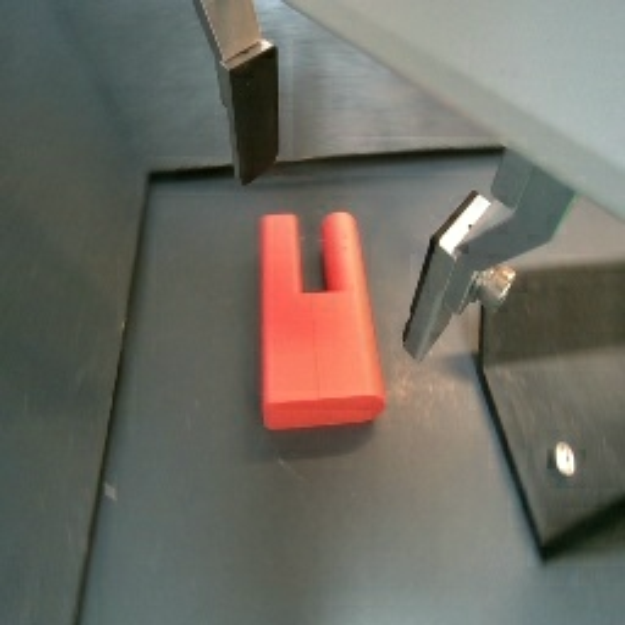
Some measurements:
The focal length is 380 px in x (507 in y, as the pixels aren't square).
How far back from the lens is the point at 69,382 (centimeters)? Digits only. 18.6
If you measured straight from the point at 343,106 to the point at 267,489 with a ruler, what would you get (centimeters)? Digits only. 21.7
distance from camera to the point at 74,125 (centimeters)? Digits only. 24.2
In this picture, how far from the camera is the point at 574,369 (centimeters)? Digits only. 21.8
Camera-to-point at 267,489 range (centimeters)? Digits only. 19.0
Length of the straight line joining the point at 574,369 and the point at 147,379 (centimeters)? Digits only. 24.4
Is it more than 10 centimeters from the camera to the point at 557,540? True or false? True
